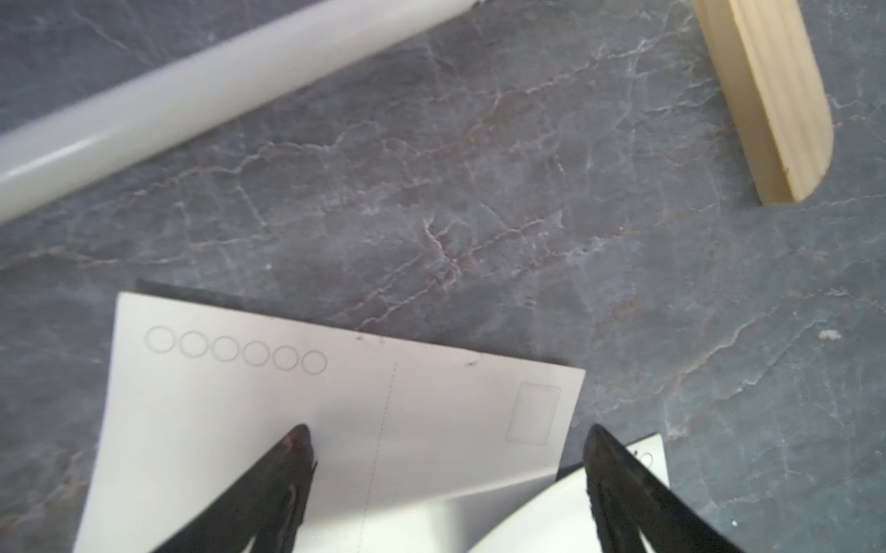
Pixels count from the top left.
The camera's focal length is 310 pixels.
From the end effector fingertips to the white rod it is 11cm.
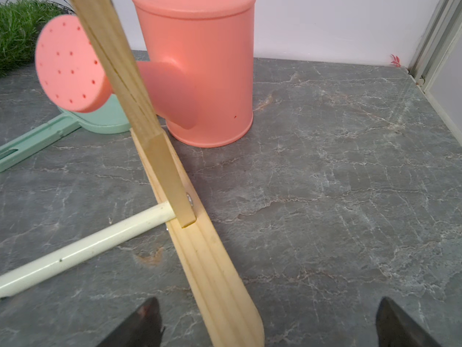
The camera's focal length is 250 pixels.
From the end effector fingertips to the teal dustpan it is 25cm.
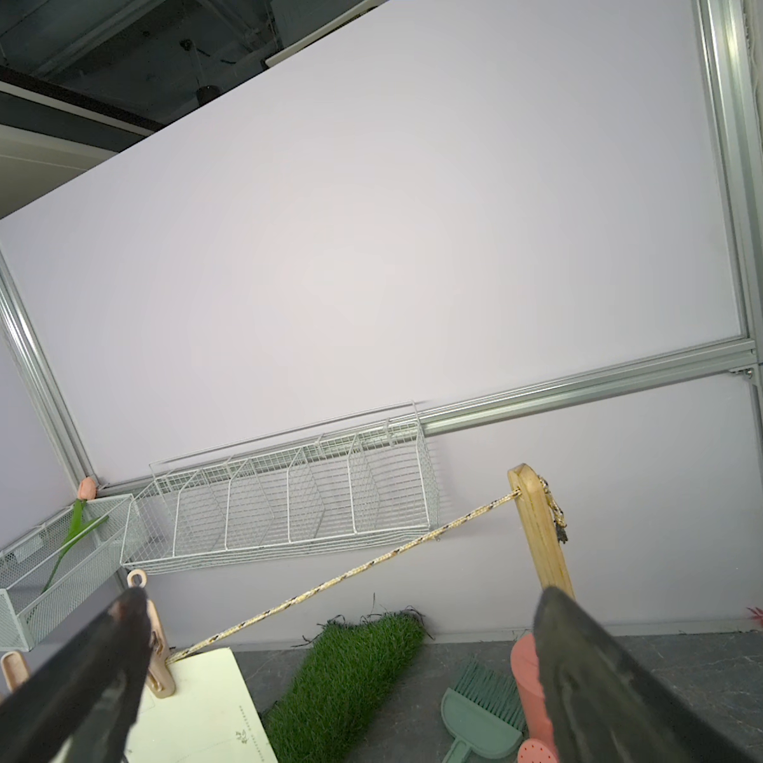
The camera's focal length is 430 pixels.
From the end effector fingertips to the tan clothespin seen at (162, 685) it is 27cm.
